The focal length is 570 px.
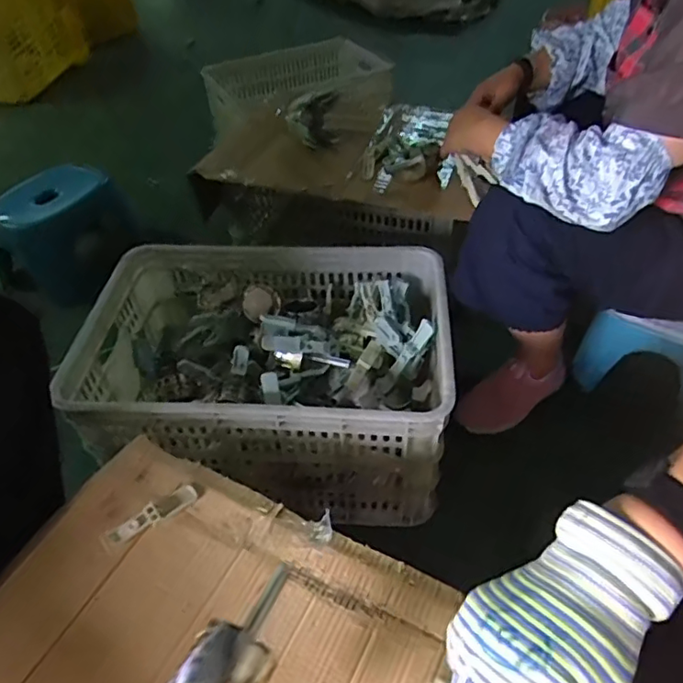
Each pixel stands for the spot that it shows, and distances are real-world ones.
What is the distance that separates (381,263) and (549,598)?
0.709m

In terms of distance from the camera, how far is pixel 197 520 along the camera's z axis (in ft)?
1.933

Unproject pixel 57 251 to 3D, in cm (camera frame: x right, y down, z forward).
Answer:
(-66.9, -21.1, 133.9)

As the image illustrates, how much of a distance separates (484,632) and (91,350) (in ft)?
2.379

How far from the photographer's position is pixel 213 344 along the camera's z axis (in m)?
0.937

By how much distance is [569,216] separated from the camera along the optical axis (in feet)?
2.263

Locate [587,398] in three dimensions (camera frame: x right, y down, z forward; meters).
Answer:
(0.444, 0.104, 1.027)

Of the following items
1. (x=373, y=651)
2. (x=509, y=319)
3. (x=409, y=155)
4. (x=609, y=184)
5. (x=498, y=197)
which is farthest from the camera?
(x=409, y=155)

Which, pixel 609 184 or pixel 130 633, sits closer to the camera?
pixel 130 633

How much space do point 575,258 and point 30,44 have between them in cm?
247.9

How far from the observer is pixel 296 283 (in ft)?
3.228

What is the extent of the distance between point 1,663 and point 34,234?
1067mm

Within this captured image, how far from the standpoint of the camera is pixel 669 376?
3.114ft

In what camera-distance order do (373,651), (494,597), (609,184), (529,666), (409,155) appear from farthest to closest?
(409,155) > (609,184) > (373,651) > (494,597) > (529,666)

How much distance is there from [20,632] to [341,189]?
0.918 m

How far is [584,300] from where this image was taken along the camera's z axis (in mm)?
795

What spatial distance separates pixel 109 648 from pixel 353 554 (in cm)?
23.6

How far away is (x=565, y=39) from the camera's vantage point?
3.198ft

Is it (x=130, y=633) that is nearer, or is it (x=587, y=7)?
(x=130, y=633)

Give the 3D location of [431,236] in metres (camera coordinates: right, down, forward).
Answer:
(0.179, -0.210, 1.135)

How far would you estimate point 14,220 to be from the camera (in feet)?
4.297

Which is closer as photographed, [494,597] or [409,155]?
[494,597]

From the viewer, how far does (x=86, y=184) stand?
1.411m
